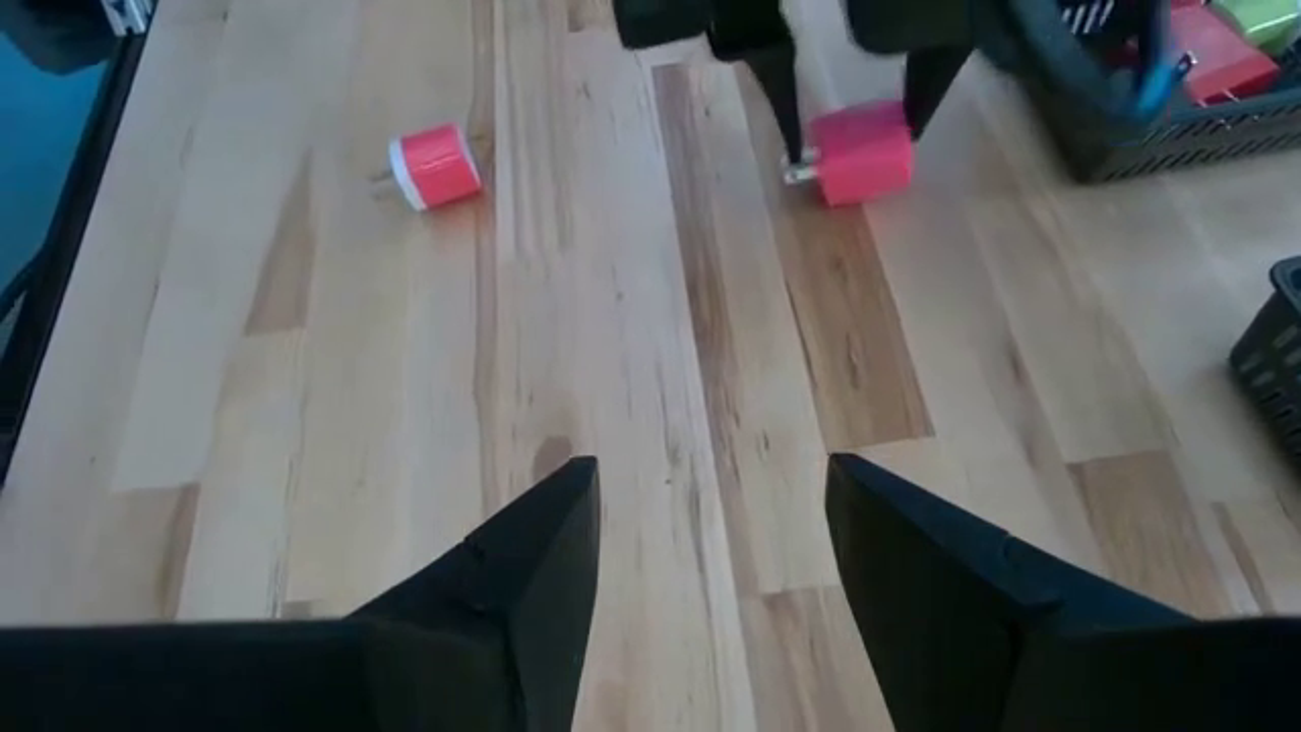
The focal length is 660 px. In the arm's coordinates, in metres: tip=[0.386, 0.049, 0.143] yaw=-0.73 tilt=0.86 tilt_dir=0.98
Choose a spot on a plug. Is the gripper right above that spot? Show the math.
Plug: pixel (434, 167)
Where the gripper would land: (758, 613)
Gap right in the picture ≈ -0.140 m
Gap up in the picture ≈ 0.198 m
Picture right, in the arm's axes = (cos(yaw), sin(yaw)) = (cos(-0.73), sin(-0.73)) = (0.745, -0.667)
Picture up, in the arm's axes = (-sin(yaw), cos(yaw)) = (0.667, 0.745)
Move = gap right × picture right + gap up × picture up = -0.140 × (0.745, -0.667) + 0.198 × (0.667, 0.745) = (0.028, 0.241) m
New position = tip + move = (0.386, 0.049) + (0.028, 0.241) = (0.414, 0.290) m
Length of the move = √(0.028² + 0.241²) = 0.243 m
Lined up (within 0.02 m)? 0.243 ≥ 0.02, so no
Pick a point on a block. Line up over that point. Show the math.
Block: pixel (858, 151)
Where the gripper would land: (758, 613)
Gap right in the picture ≈ 0.056 m
Gap up in the picture ≈ 0.182 m
Picture right, in the arm's axes = (cos(yaw), sin(yaw)) = (cos(-0.73), sin(-0.73)) = (0.745, -0.667)
Picture up, in the arm's axes = (-sin(yaw), cos(yaw)) = (0.667, 0.745)
Move = gap right × picture right + gap up × picture up = 0.056 × (0.745, -0.667) + 0.182 × (0.667, 0.745) = (0.163, 0.098) m
New position = tip + move = (0.386, 0.049) + (0.163, 0.098) = (0.549, 0.147) m
Length of the move = √(0.163² + 0.098²) = 0.190 m
Lined up before moving (within 0.02 m)? 0.190 ≥ 0.02, so no
